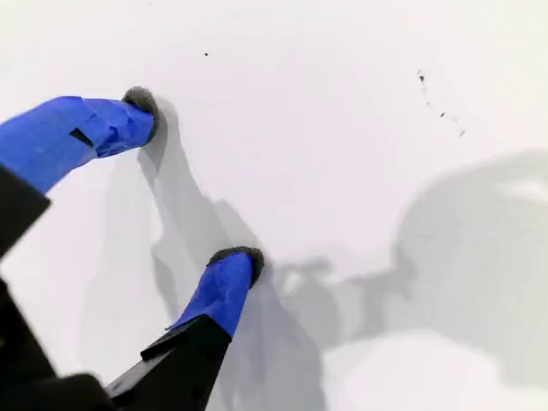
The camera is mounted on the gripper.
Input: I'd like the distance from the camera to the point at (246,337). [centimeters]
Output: ~15.4 cm
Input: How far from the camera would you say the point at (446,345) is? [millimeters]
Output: ~126 mm
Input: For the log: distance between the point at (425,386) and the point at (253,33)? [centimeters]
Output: ~12.3 cm
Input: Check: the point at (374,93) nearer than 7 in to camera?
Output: yes
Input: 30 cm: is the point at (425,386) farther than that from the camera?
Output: no
